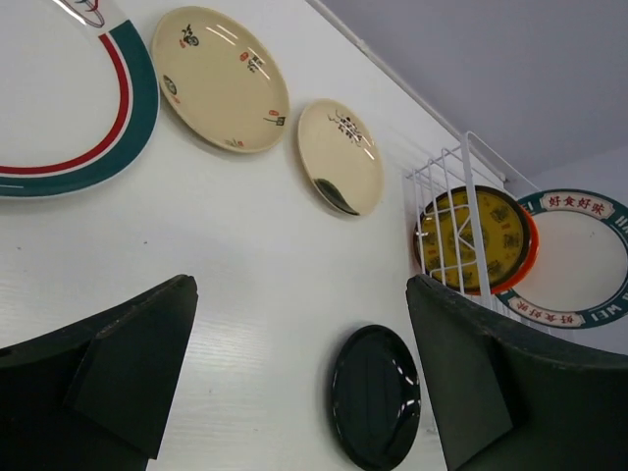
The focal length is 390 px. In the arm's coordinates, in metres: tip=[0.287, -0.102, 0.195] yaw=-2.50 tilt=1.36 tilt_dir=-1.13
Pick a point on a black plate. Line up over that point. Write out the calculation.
Black plate: pixel (376, 392)
Going straight down, the gripper lands at: (138, 335)
Offset right in the image ≈ 0.257 m
Offset up in the image ≈ -0.036 m
Image right, in the arm's axes = (cos(yaw), sin(yaw)) = (cos(-2.50), sin(-2.50)) = (-0.801, -0.598)
Image up, in the arm's axes = (-sin(yaw), cos(yaw)) = (0.598, -0.801)
Move = offset right × image right + offset up × image up = 0.257 × (-0.801, -0.598) + (-0.036) × (0.598, -0.801) = (-0.227, -0.125) m
New position = tip + move = (0.287, -0.102) + (-0.227, -0.125) = (0.060, -0.227) m
Length of the move = √((-0.227)² + (-0.125)²) = 0.259 m
Lined up before moving (within 0.02 m)? 0.259 ≥ 0.02, so no
